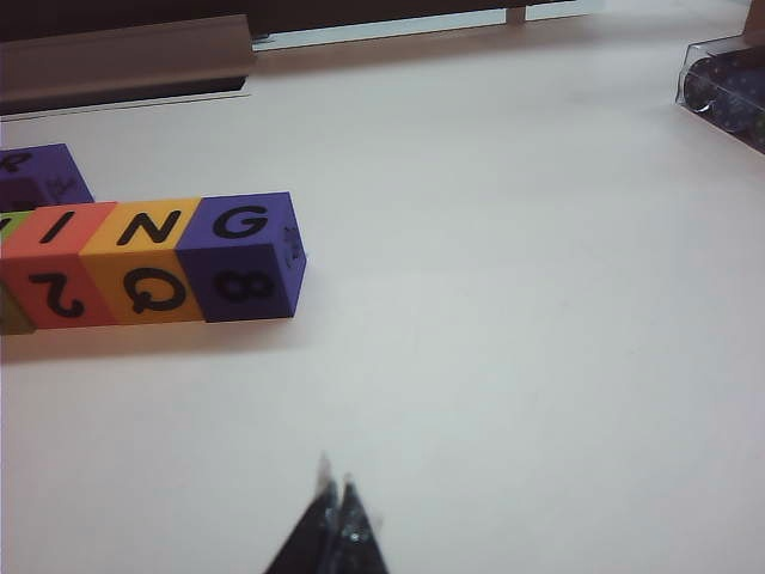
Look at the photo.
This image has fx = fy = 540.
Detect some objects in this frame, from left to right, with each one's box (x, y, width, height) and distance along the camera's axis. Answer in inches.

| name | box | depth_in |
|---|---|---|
| purple letter block | [0, 144, 93, 68] | 14.1 |
| orange letter block | [80, 199, 122, 125] | 10.9 |
| purple letter block | [176, 193, 130, 129] | 10.8 |
| clear plastic container | [677, 32, 88, 120] | 15.9 |

